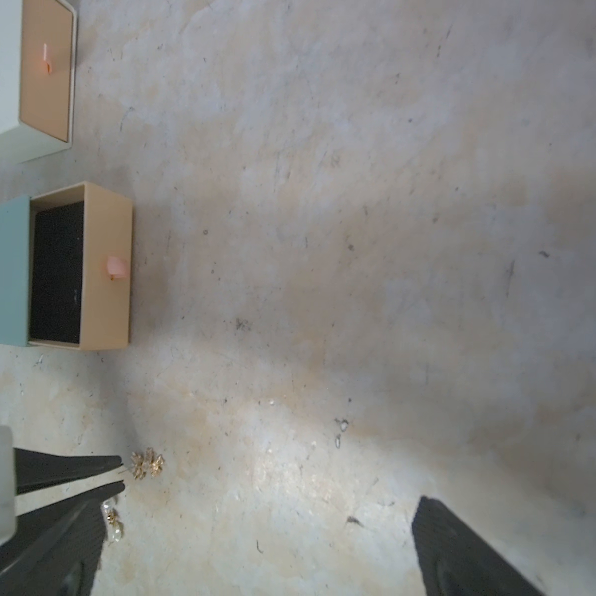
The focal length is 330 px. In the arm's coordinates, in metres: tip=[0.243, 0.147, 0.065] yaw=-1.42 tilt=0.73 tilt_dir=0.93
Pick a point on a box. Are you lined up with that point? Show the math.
Box: pixel (23, 32)
Spot straight below the gripper: (333, 449)
Offset right in the image ≈ -0.199 m
Offset up in the image ≈ 0.228 m
Image right, in the arm's axes = (cos(yaw), sin(yaw)) = (cos(-1.42), sin(-1.42)) = (0.150, -0.989)
Image up, in the arm's axes = (-sin(yaw), cos(yaw)) = (0.989, 0.150)
Move = offset right * image right + offset up * image up = -0.199 * (0.150, -0.989) + 0.228 * (0.989, 0.150) = (0.196, 0.231) m
Goal = tip + move = (0.243, 0.147) + (0.196, 0.231) = (0.439, 0.378) m
Distance to move = sqrt(0.196^2 + 0.231^2) = 0.303 m
Lined up (within 0.02 m)? 0.303 >= 0.02, so no
